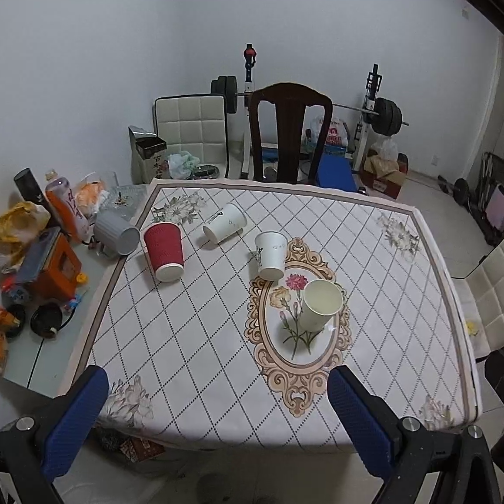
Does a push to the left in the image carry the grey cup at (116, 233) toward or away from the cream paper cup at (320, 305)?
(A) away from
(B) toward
(A) away from
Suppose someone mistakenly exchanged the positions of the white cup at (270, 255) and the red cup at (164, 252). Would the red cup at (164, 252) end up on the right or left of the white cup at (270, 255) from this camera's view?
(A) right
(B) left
(A) right
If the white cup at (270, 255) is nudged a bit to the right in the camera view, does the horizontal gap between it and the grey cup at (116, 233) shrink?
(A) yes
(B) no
(B) no
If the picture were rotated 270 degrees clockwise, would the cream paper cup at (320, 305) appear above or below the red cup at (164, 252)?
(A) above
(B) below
(A) above
